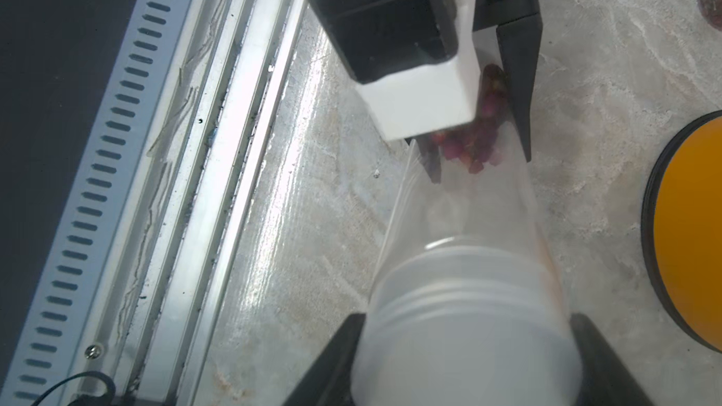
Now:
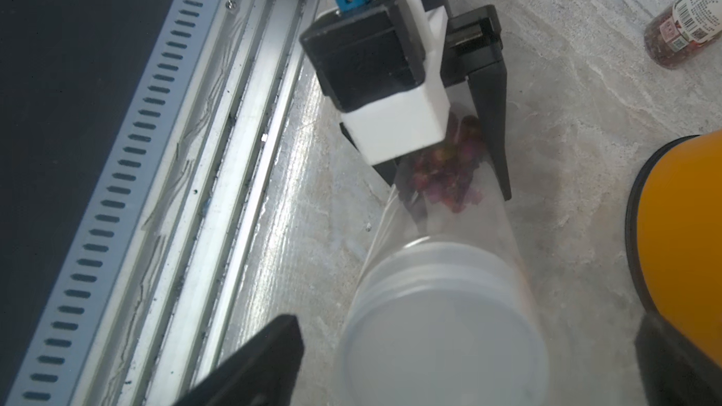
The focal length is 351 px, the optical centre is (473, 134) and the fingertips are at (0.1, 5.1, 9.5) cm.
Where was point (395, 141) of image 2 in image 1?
[416, 119]
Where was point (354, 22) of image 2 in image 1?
out of view
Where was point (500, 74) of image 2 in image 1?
[535, 29]
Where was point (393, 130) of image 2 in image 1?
[416, 106]
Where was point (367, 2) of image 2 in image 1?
out of view
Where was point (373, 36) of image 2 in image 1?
out of view
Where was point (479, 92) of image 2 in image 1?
[511, 51]
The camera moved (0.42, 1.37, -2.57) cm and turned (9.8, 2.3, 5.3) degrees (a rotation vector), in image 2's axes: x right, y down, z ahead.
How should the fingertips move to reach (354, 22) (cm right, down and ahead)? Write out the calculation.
Match in image 1: out of view, so can't triangulate
Estimated depth ≈ 10.5 cm
Right of the camera ≈ -3.6 cm
Down from the camera ≈ -3.2 cm
Offset = (right, down, depth) − fingertips = (-3.6, -3.2, 10.5) − (0.1, 5.1, 9.5) = (-3.7, -8.3, 1.0) cm
Between the fingers? no
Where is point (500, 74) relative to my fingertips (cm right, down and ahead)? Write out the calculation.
Match in image 1: (535, 29)
Lens distortion: small, but non-square pixels can throw off triangulation
Estimated depth ≈ 19.1 cm
Right of the camera ≈ 1.4 cm
Down from the camera ≈ -3.1 cm
Offset = (right, down, depth) − fingertips = (1.4, -3.1, 19.1) − (0.1, 5.1, 9.5) = (1.3, -8.2, 9.6) cm
Between the fingers? no
